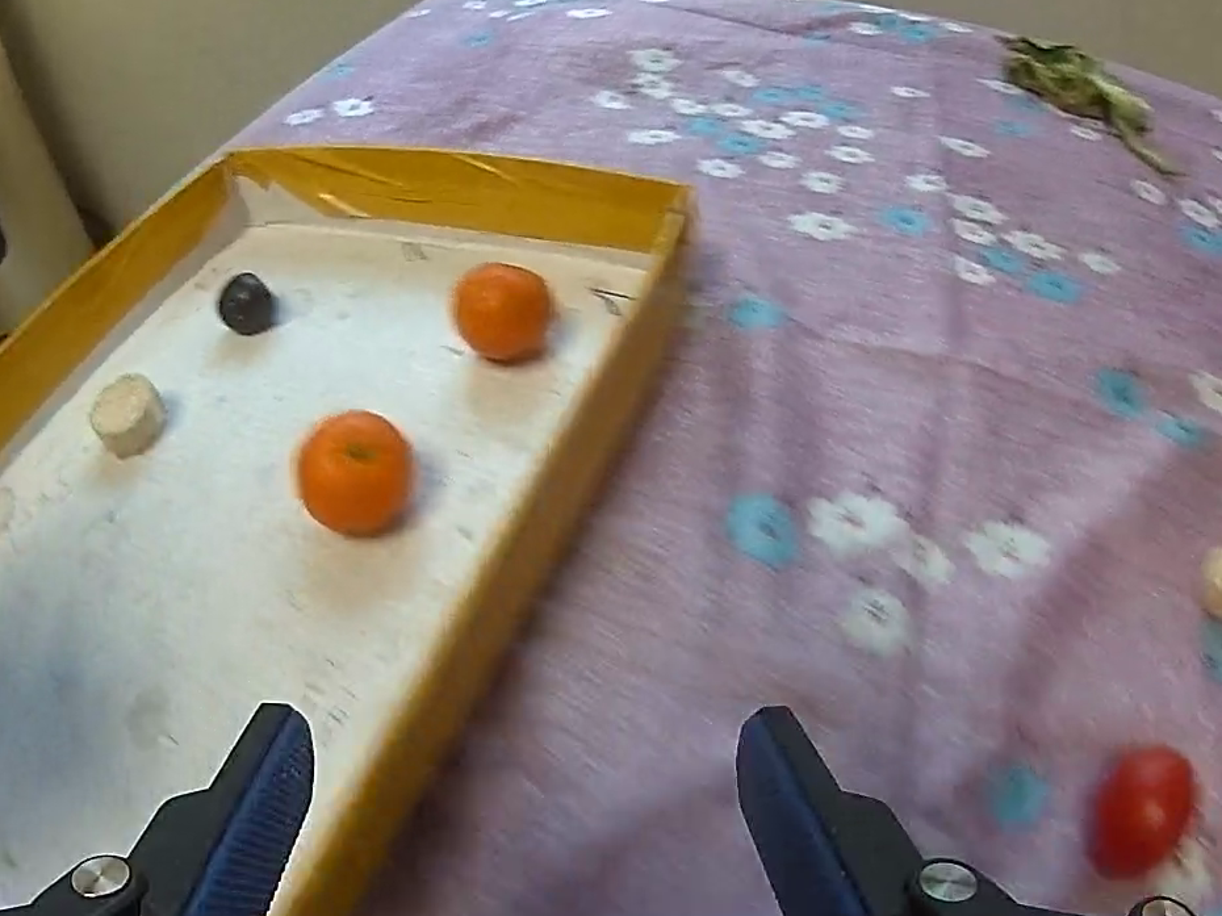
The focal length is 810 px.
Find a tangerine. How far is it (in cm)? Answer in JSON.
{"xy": [359, 458], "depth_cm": 22.7}
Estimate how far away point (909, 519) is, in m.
0.215
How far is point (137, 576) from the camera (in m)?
0.242
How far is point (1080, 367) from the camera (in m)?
0.244
